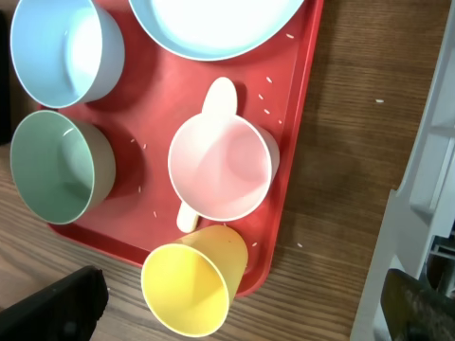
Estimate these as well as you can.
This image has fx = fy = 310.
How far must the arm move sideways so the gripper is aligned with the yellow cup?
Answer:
4.6 cm to the left
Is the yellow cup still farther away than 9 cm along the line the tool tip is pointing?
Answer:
yes
